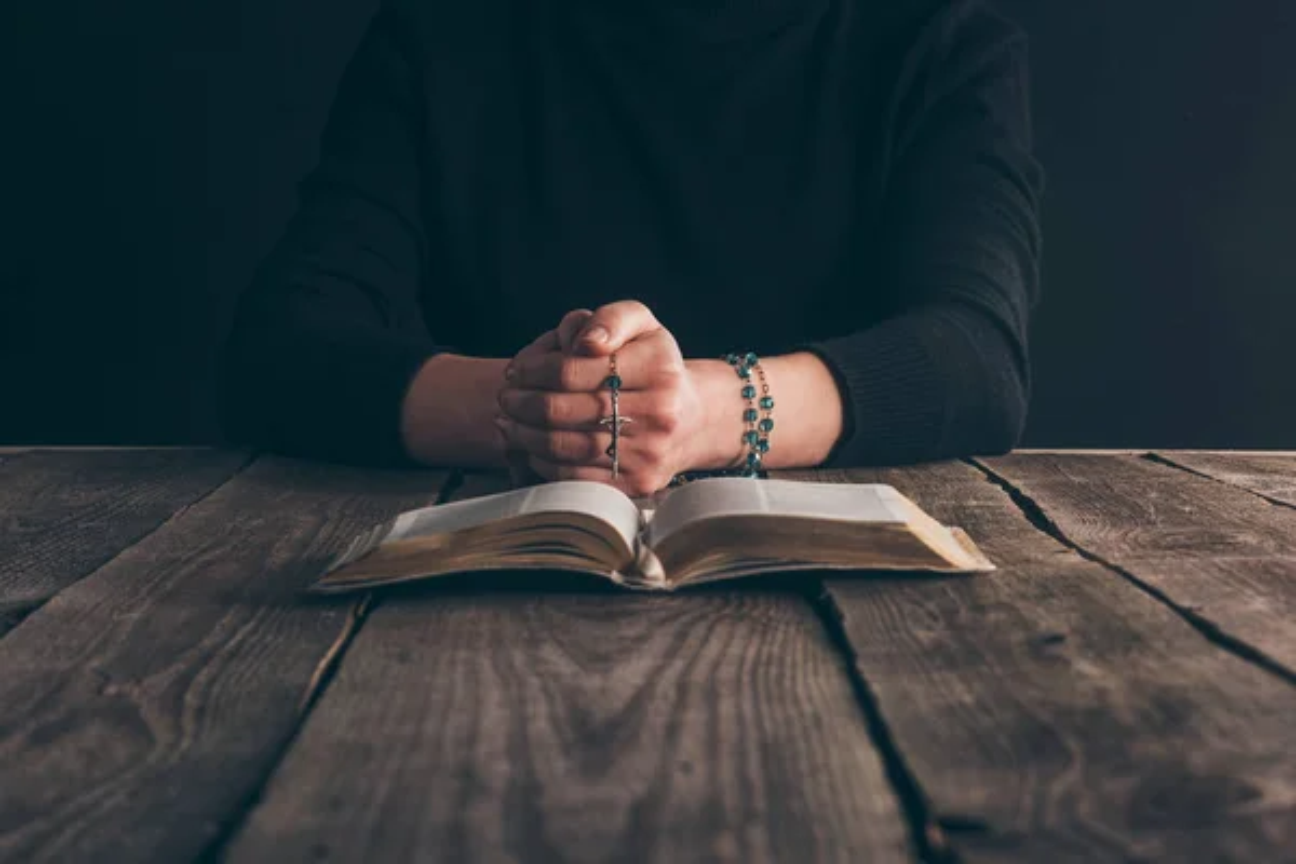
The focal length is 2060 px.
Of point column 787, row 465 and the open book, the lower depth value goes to the open book.
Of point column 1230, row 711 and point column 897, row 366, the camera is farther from point column 897, row 366.
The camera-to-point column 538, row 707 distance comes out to 75.7 cm.
